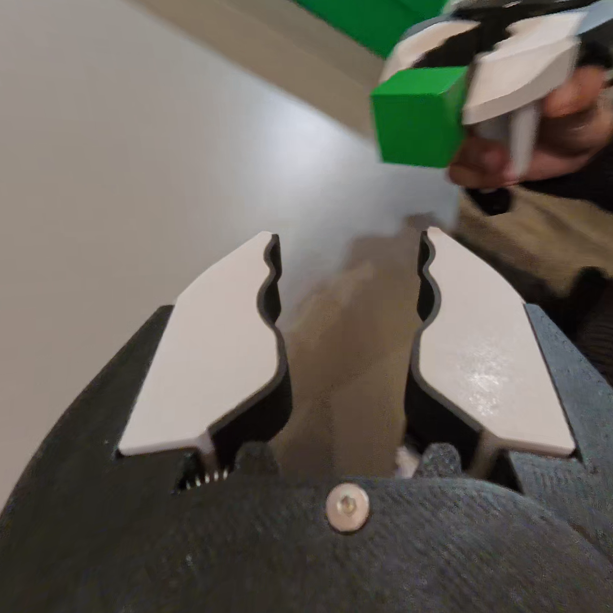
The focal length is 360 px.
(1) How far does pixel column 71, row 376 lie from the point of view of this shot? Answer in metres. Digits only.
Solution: 0.158
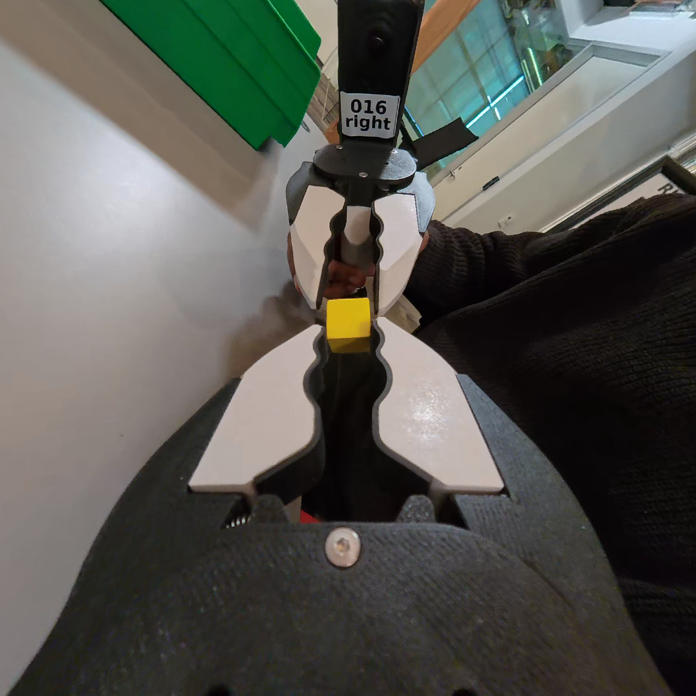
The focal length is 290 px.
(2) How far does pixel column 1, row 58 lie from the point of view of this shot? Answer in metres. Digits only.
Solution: 0.154
